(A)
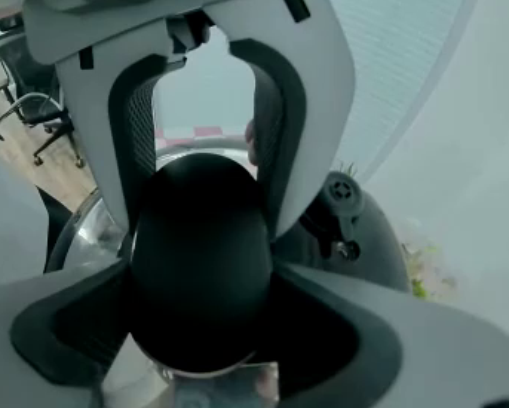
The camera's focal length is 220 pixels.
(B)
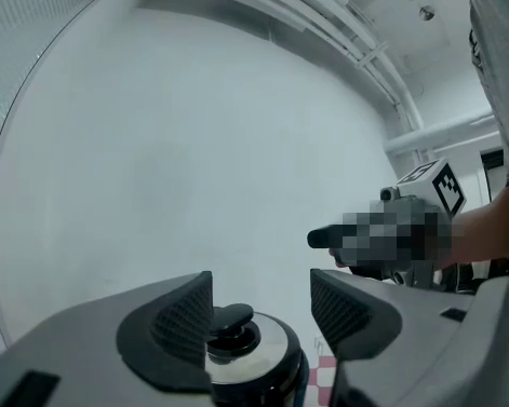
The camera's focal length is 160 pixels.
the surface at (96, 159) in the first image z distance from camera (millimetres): 79
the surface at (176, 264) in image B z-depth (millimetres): 589
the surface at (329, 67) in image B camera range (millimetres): 1304
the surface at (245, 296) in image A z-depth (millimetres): 104
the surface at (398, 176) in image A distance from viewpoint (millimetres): 707
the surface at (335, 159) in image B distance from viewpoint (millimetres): 1077
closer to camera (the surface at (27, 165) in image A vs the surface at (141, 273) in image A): surface at (141, 273) in image A
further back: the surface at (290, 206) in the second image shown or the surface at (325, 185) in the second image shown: surface at (325, 185) in the second image shown
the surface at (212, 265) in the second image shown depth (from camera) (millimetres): 646
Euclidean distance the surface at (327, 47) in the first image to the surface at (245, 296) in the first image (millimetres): 104
